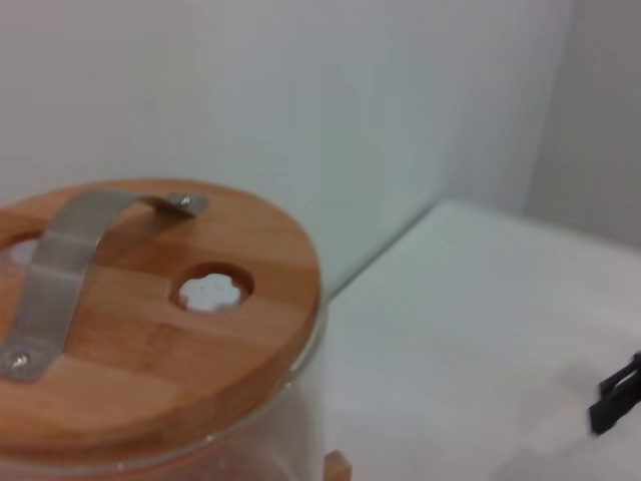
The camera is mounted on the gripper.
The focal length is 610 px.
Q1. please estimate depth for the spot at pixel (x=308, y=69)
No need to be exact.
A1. That's 0.51 m.

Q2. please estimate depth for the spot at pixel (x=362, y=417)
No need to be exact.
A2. That's 0.56 m.

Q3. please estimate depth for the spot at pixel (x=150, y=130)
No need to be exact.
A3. That's 0.40 m.

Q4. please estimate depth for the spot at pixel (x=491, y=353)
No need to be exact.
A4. That's 0.63 m.

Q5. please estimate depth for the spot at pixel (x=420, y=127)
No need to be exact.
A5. That's 0.71 m.

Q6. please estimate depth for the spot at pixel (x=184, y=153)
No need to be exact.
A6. That's 0.43 m.

